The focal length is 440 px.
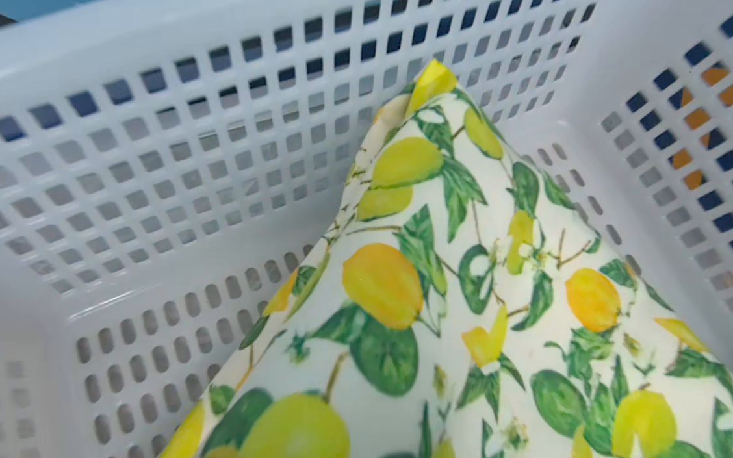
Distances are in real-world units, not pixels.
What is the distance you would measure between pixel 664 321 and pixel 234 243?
17.2 centimetres

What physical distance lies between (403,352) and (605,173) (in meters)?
0.183

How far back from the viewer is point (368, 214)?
130 mm

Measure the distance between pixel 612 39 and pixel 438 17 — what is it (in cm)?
10.2

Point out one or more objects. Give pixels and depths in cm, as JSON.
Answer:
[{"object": "basket", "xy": [312, 63], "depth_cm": 15.4}]

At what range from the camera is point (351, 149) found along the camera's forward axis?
7.45 inches

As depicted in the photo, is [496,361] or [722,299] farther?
[722,299]

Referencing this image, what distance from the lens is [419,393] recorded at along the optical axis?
0.108 m

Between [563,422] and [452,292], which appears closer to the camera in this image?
[452,292]

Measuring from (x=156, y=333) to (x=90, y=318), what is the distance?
2.8 centimetres

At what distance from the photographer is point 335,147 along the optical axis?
0.184m

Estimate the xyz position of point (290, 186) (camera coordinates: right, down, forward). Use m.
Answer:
(-0.034, -0.017, 0.187)

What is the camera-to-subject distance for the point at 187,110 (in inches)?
5.36

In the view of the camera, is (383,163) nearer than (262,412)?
No

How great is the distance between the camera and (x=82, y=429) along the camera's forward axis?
157 mm

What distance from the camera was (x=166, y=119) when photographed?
0.138m

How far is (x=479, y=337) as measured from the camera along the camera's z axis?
13.5 cm

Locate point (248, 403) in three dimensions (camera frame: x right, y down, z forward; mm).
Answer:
(-27, 37, 96)
